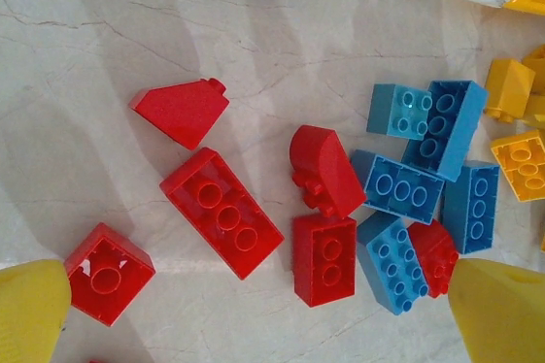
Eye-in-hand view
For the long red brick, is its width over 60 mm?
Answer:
no
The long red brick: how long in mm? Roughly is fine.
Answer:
66
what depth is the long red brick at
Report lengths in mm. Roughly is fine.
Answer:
193
